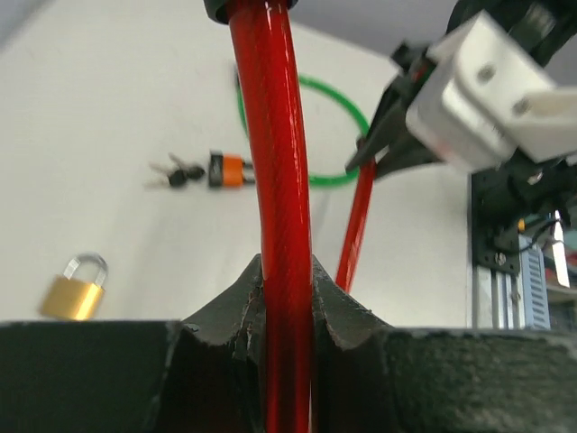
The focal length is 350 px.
Operator: Am I right that the surface at <47, 57> is closer to the camera than the surface at <88, 270>, or not? Write 1 for yes and 0 for no.
Robot: 0
Operator: How much distance separates the camera from the surface at <222, 401>? Measure in millimeters. Leave out the unit.
Robot: 61
Operator: How far is the surface at <222, 401> located from the surface at <88, 270>? Measure in millimeters. Leave out the unit.
Robot: 382
Operator: The surface at <526, 400> vs the surface at <262, 167>, which is nearer the lens?
Robot: surface at <526, 400>
Operator: Quick one: the surface at <31, 43> or the surface at <57, 243>, which is farther out from the camera?
Robot: surface at <31, 43>
Operator: What's the as-the-crow-flies distance from the surface at <47, 57> to the surface at <31, 43>? Measure in millimeters. Leave out the unit.
Robot: 33
Operator: How much is the distance from the surface at <262, 167> to the surface at <57, 243>? Measure in millimeters. Leave out the unit.
Robot: 399
